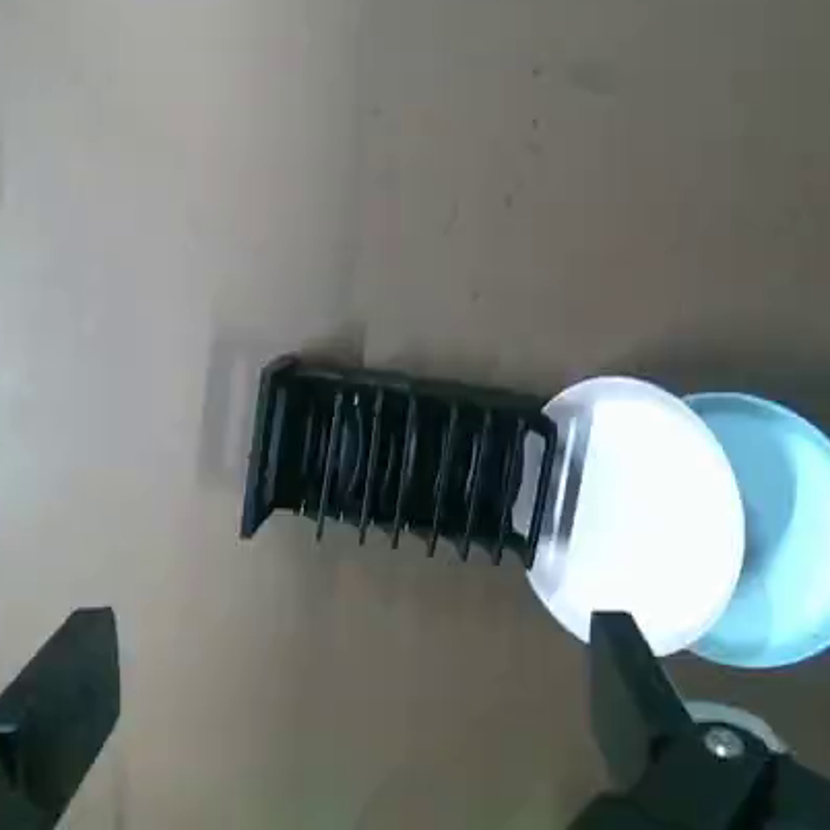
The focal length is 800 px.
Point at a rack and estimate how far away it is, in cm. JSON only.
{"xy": [395, 461], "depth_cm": 58.9}
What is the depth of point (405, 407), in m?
0.581
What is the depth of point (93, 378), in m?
0.622
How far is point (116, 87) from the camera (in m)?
0.599
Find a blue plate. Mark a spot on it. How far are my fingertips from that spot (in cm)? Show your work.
Where the fingertips would meet: at (359, 618), depth ≈ 15.6 cm
Blue plate: at (787, 556), depth ≈ 54.0 cm
Ahead = object depth − fingertip depth = 54.0 − 15.6 = 38.4 cm
Right of the fingertips ≈ 27.0 cm
Down from the fingertips ≈ 9.4 cm
Distance = √(ahead² + right² + down²) = √(38.4² + 27.0² + 9.4²) = 47.9 cm
